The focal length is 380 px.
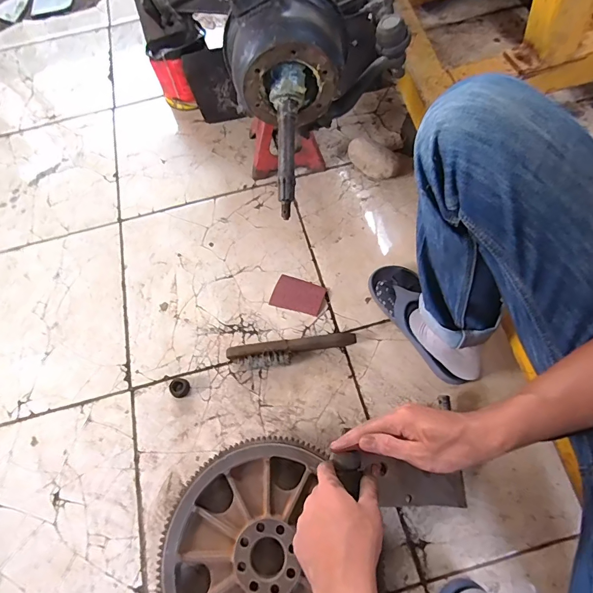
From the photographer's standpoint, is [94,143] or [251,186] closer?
[251,186]

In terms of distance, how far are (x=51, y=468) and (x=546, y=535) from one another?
801mm

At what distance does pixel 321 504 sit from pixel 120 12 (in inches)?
60.76

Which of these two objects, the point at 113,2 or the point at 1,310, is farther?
the point at 113,2

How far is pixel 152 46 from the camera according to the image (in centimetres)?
89.4

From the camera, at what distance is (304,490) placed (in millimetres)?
585

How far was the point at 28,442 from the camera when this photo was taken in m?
0.677

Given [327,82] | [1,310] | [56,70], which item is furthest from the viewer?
[56,70]

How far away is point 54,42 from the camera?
1.196 m

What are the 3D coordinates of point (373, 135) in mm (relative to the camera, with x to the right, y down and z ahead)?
(191, -400, 944)

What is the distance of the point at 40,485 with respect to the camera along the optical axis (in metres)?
0.649

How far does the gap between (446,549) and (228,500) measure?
33.7 cm

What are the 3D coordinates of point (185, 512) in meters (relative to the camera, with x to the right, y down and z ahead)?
(-0.166, 0.325, 0.573)

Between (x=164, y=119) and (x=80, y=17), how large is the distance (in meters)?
0.581

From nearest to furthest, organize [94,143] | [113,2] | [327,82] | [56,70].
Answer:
[327,82] < [94,143] < [56,70] < [113,2]

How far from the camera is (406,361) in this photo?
0.700 metres

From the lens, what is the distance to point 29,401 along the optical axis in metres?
0.707

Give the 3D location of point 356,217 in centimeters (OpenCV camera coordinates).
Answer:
(13.2, -17.4, 84.2)

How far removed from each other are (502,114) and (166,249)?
27.36 inches

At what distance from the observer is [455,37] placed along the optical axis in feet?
3.493

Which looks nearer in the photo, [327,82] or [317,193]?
[327,82]

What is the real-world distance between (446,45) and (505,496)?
1.117 m

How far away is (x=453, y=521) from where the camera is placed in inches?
22.87
